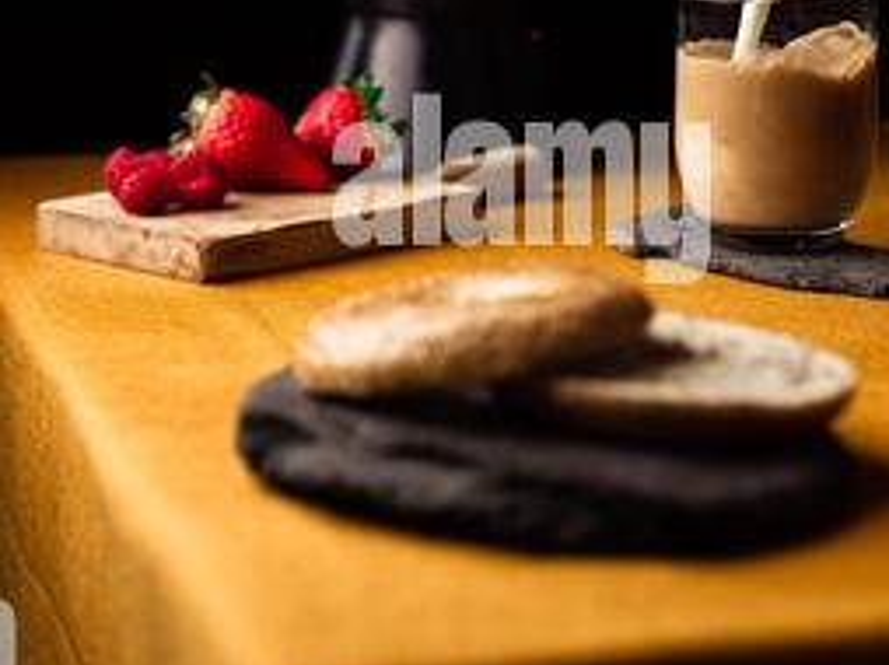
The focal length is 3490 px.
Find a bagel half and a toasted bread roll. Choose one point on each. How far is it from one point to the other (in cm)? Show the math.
Bagel half: pixel (701, 386), depth ≈ 97.3 cm
Toasted bread roll: pixel (467, 327), depth ≈ 97.4 cm
Gap in the image plane ≈ 6.7 cm
Depth gap = 97.4 − 97.3 = 0.1 cm
Distance = √(gap in the image plane² + depth gap²) = √(6.7² + 0.1²) = 6.7 cm
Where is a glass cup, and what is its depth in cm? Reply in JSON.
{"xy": [778, 106], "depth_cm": 125.4}
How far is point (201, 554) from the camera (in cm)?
93.9
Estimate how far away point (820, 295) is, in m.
1.227
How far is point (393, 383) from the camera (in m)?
0.978
